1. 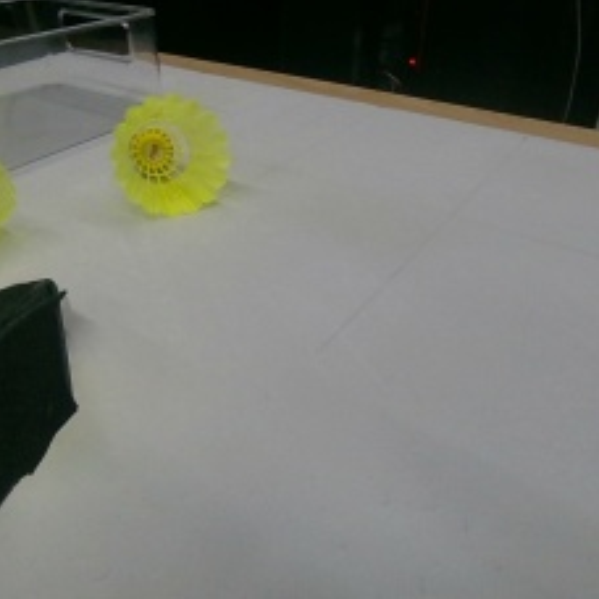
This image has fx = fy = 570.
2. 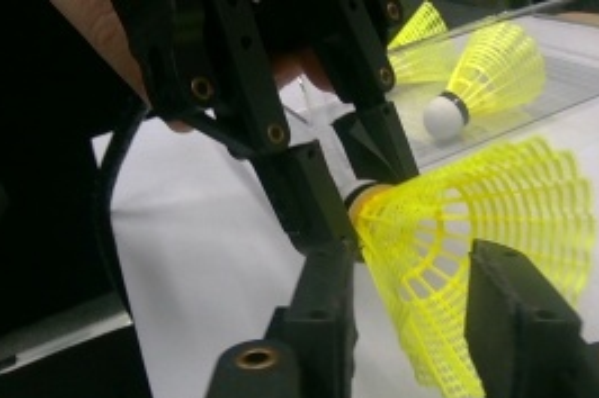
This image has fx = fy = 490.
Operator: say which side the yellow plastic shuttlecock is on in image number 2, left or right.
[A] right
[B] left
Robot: A
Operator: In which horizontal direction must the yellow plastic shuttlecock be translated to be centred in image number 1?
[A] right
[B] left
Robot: A
